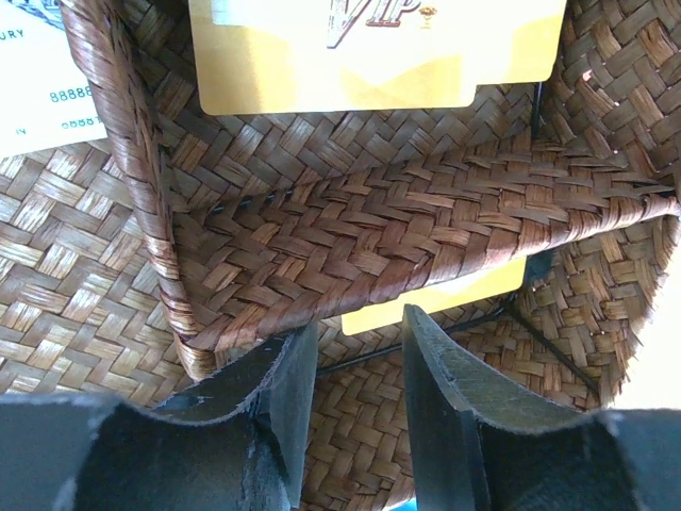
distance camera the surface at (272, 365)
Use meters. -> Close to 0.092m.
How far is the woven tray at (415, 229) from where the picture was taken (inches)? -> It's about 5.5in away.
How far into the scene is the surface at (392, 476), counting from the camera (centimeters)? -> It's 16.3cm away.
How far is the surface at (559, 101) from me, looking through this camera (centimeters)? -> It's 17.3cm away.
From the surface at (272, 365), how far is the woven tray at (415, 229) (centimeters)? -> Straight line: 6.6cm.
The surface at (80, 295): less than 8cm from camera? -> no
